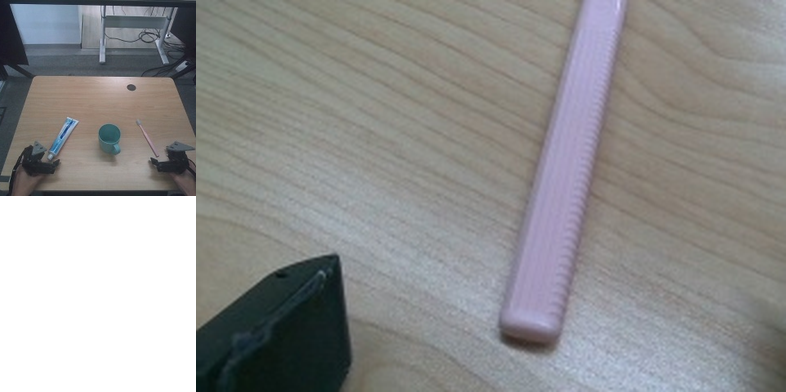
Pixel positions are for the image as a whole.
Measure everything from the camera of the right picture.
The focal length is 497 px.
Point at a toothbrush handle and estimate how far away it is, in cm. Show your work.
Location: (554, 204)
Edges: (543, 150), (594, 163)
Apparent size = √((594 - 543)² + (163 - 150)²) = 53 px
Actual size ≈ 1.2 cm
Distance = focal length × actual size / apparent size = 497 × 1.2 / 53 = 11.3 cm
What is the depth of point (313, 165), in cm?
12.2
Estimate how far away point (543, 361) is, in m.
0.10
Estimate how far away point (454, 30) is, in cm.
14.4
